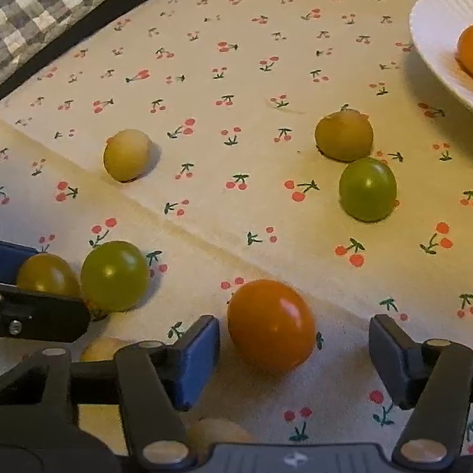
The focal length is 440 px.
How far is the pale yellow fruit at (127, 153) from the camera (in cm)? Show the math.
Real size: about 2.8 cm
Endpoints: (120, 182), (133, 129)
Size in pixels = sqrt((133 - 120)^2 + (182 - 129)^2) = 55 px
Distance = focal length * real size / size in pixels = 440 * 2.8 / 55 = 22.4 cm
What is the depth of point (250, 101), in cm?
25.7
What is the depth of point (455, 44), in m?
0.24
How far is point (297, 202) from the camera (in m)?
0.21
